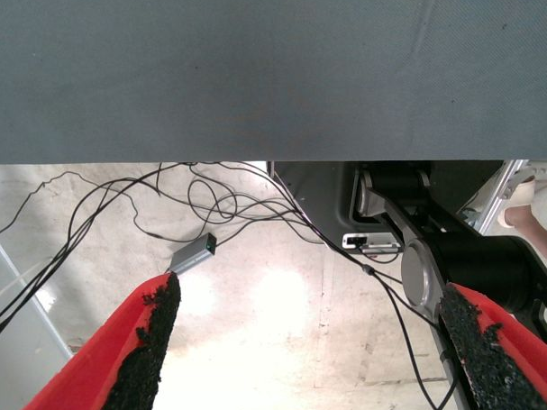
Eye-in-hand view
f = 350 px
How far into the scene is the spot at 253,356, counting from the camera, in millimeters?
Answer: The camera is 2028 mm from the spot at 253,356.
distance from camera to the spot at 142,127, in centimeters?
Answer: Maybe 22 cm.
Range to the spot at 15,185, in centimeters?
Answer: Close to 130 cm.
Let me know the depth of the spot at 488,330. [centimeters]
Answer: It's 8 cm away.
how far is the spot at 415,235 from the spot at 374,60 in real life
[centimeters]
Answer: It comes to 50 cm.
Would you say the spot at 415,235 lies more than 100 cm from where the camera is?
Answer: no
